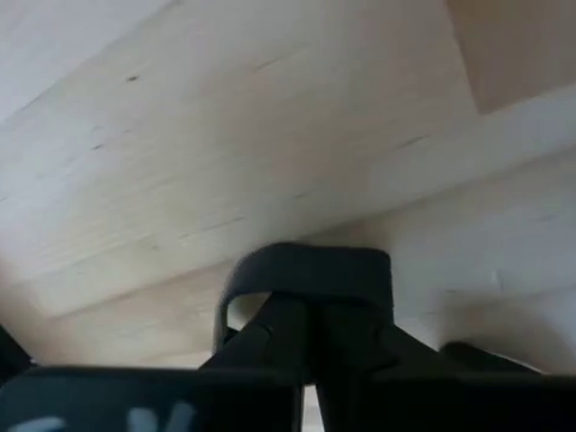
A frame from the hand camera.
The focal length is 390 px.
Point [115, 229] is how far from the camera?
10.7 centimeters
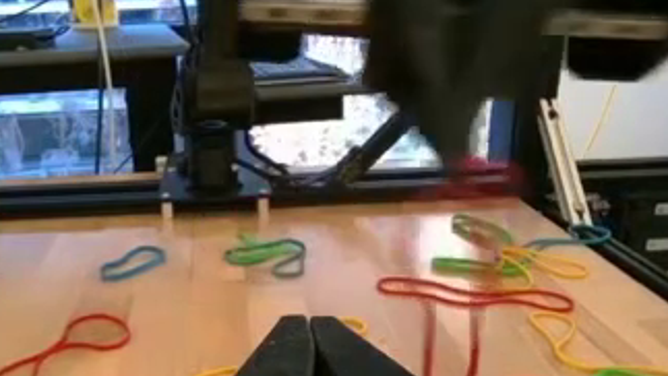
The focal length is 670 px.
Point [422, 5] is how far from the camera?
26.6 centimeters
